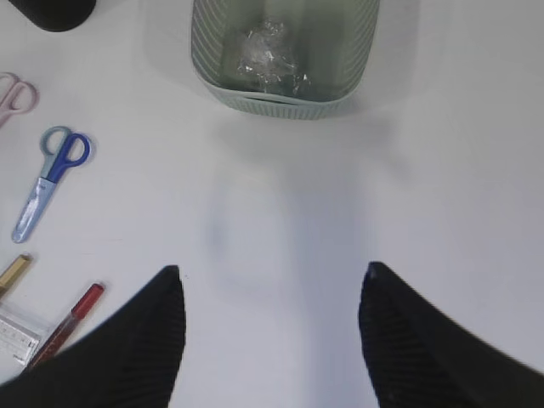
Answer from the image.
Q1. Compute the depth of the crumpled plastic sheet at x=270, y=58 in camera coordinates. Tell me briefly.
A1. The crumpled plastic sheet at x=270, y=58 lies at roughly 40.6cm from the camera.

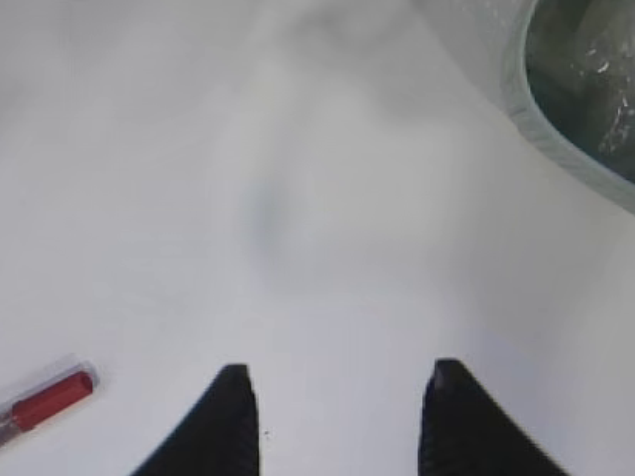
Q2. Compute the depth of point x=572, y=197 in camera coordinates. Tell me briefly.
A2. Point x=572, y=197 lies at roughly 32.9cm from the camera.

